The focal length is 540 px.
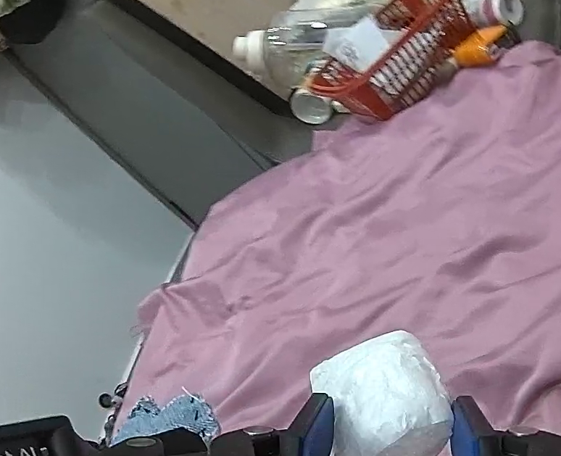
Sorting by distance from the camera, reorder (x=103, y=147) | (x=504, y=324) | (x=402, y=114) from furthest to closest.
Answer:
(x=103, y=147), (x=402, y=114), (x=504, y=324)

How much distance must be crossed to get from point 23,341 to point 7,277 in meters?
0.180

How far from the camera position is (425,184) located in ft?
1.527

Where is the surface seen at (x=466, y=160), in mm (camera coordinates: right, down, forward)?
(157, -60, 443)

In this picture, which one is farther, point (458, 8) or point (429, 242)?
point (458, 8)

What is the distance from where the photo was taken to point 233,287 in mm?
559

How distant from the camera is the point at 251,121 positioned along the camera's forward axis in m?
0.803

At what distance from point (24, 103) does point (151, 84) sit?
454 millimetres

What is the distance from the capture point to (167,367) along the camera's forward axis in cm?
57.9

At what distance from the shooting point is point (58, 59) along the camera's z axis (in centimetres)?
142.2

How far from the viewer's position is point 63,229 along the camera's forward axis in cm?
152.0

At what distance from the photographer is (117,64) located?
1.366 m

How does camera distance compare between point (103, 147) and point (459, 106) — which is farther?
point (103, 147)

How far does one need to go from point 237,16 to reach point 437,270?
0.643 metres

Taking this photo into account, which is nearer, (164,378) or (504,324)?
(504,324)

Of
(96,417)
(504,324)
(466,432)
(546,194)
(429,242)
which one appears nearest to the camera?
(466,432)

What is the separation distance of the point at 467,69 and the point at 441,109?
0.369 ft

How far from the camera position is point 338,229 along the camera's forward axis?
51.0 cm

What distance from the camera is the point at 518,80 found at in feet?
1.434

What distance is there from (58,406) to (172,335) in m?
1.005

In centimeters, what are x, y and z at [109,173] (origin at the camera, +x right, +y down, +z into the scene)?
(-55.0, -17.8, 167.0)

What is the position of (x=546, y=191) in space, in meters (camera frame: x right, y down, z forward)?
(0.185, -0.028, 0.347)

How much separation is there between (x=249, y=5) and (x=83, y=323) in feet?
3.383
